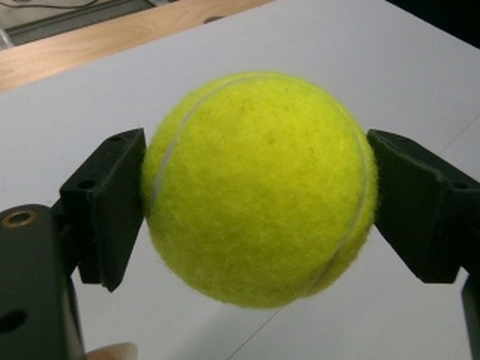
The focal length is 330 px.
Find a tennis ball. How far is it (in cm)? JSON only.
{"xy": [258, 183], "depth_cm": 7.0}
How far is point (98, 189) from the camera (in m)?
0.072
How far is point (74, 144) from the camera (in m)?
0.273
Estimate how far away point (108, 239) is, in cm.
7.6
